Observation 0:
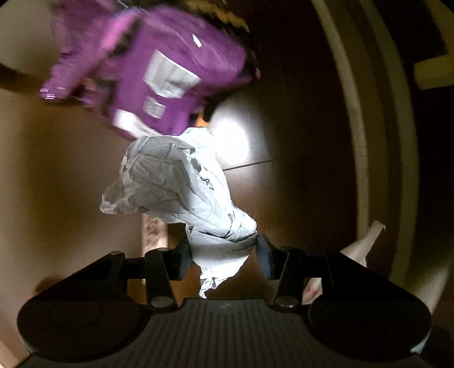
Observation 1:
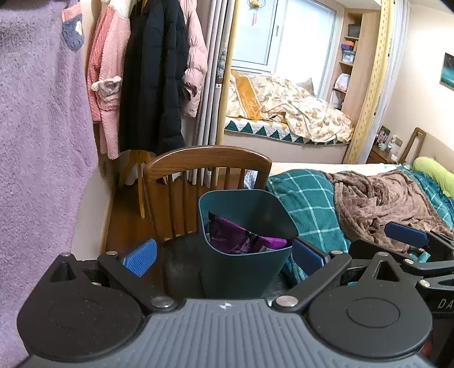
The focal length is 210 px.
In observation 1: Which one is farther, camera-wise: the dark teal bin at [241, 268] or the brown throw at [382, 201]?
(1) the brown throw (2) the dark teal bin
(1) the brown throw
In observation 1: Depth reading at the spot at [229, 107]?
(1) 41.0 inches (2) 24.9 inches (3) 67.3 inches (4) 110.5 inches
(3) 67.3 inches
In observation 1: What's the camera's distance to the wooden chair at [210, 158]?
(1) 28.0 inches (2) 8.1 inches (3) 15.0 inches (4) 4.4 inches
(1) 28.0 inches
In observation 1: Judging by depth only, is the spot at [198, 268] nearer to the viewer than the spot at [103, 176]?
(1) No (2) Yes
(2) Yes
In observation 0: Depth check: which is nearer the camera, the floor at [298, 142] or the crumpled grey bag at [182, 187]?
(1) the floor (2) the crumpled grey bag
(2) the crumpled grey bag
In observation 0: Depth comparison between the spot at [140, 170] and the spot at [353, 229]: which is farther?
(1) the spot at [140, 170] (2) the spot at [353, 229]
(2) the spot at [353, 229]
